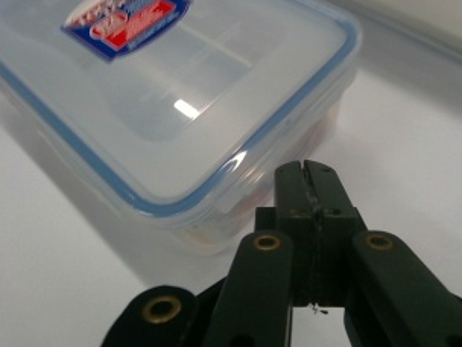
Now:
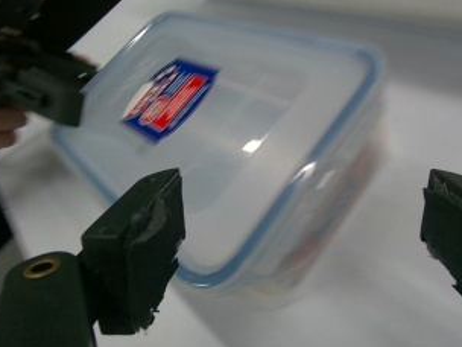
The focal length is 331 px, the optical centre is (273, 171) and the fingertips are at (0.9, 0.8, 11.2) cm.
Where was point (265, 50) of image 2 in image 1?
out of view
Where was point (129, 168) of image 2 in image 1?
[70, 82]
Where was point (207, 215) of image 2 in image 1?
[162, 146]
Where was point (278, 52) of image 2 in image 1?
[258, 0]
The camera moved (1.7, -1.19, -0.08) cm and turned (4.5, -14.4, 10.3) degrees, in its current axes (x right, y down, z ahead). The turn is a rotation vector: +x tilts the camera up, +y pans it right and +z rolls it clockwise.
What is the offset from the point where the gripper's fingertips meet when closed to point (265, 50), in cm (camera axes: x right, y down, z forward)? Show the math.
Same point in image 1: out of view, so can't triangulate
Depth by eye: about 16.6 cm
Right of the camera = (x - centre x) * depth / focal length = (265 - 273) * 16.6 / 331 = -0.4 cm
Down from the camera = (y - centre y) * depth / focal length = (50 - 171) * 16.6 / 331 = -6.1 cm
From the fingertips = (right, down, depth) - fingertips = (-0.4, -6.1, 16.6) - (0.9, 0.8, 11.2) = (-1.3, -6.9, 5.4) cm
Is that point where the fingertips would close? no
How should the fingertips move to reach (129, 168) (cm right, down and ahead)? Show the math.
Same point in image 1: (70, 82)
Lens distortion: small
With the camera's turn undone = (70, 82) rotated by (-4.5, 14.4, -10.3) degrees = (164, 144)
Parallax in x = 164 - 129 = 35 px
Pixels from centre = 164 - 273 = -109 px
Depth = (focal length * move right - pixels from centre * move ahead) / parallax = (331 * 1.7 - (-109) * (-0.08)) / 35 = (562.7 - 8.72) / 35 = 553.98 / 35 = 15.8 cm
Right of the camera = (x - centre x) * depth / focal length = (129 - 273) * 15.8 / 331 = -6.9 cm
Down from the camera = (y - centre y) * depth / focal length = (168 - 171) * 15.8 / 331 = -0.1 cm
From the fingertips = (right, down, depth) - fingertips = (-6.9, -0.1, 15.8) - (0.9, 0.8, 11.2) = (-7.8, -0.9, 4.6) cm
Is that point where the fingertips would close? no
